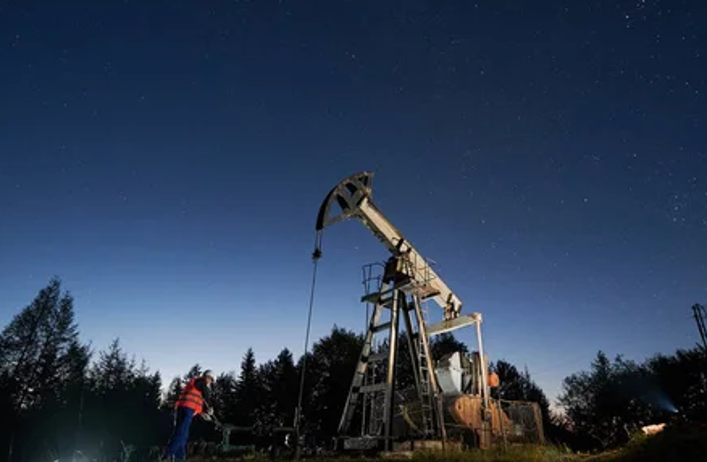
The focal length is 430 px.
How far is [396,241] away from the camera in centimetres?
1555

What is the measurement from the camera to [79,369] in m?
50.6

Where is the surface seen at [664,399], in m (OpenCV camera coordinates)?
(36.14, 19.56, 46.10)

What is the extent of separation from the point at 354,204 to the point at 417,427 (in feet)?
26.2

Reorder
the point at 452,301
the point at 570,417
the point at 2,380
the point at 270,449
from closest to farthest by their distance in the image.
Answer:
the point at 270,449 → the point at 452,301 → the point at 2,380 → the point at 570,417

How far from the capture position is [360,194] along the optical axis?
14628 millimetres

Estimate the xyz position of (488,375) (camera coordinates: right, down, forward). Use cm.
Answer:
(543, 577, 1651)

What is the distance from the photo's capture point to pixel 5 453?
35959 millimetres

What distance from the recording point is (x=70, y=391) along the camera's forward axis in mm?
45749

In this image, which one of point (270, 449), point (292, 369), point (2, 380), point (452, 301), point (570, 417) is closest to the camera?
point (270, 449)

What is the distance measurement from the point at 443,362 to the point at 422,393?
12.3 feet

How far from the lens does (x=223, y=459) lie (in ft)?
29.7

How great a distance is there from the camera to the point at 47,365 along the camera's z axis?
44013 mm

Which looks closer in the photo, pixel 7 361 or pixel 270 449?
pixel 270 449

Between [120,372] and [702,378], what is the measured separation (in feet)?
257

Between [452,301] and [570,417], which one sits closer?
[452,301]

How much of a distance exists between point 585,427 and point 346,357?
3590 cm

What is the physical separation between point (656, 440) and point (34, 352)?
5088cm

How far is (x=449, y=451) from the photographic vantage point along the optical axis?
12097 millimetres

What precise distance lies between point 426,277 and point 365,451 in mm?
6541

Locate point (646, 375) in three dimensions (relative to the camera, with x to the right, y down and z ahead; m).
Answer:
(36.63, 18.00, 49.86)

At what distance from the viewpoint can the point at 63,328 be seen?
149 ft
